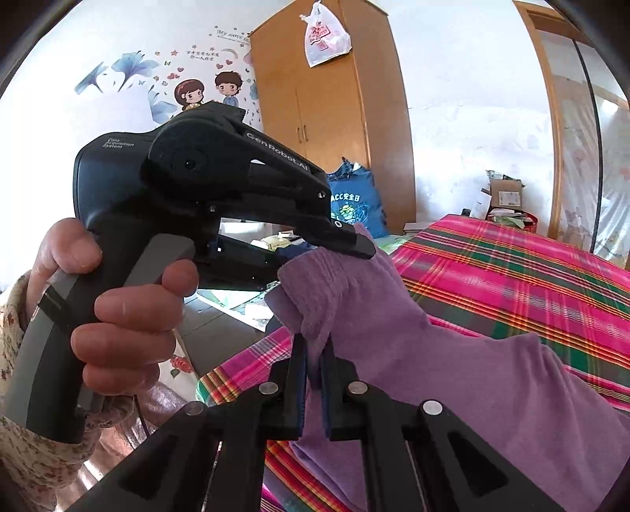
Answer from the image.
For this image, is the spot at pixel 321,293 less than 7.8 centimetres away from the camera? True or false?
False.
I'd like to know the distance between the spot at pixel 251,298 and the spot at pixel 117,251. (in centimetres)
About 55.0 centimetres.
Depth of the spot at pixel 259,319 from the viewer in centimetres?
About 51.9 centimetres.
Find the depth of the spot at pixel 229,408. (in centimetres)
About 7.0 centimetres.
